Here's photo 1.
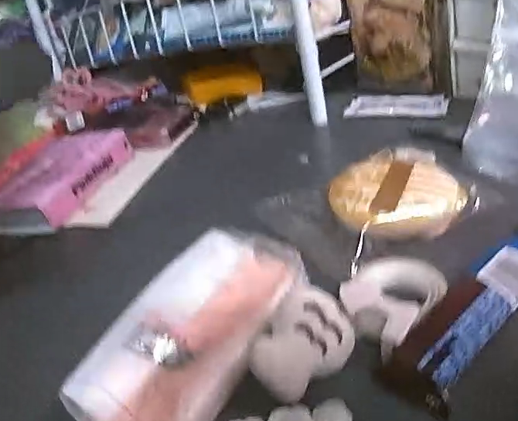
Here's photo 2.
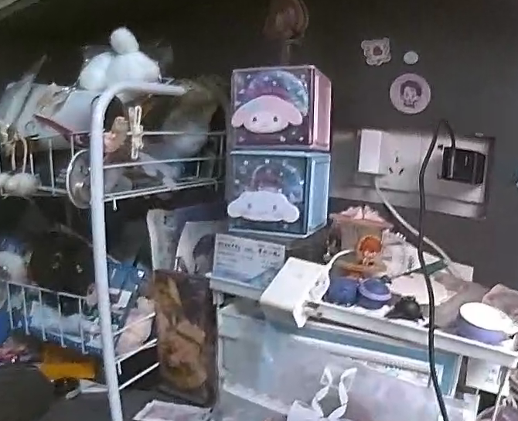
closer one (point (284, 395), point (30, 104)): Point (284, 395).
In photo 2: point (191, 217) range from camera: 59.1 centimeters.
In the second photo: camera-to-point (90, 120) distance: 43.6 centimeters.
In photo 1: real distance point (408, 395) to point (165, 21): 39.5 centimeters.
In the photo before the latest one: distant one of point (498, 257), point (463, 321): Point (498, 257).
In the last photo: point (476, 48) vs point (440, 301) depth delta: 8.2 centimeters.
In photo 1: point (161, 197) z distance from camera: 33.8 centimeters.
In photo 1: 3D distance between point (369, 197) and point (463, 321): 9.6 centimeters.
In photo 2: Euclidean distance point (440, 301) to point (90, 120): 37.2 centimeters.
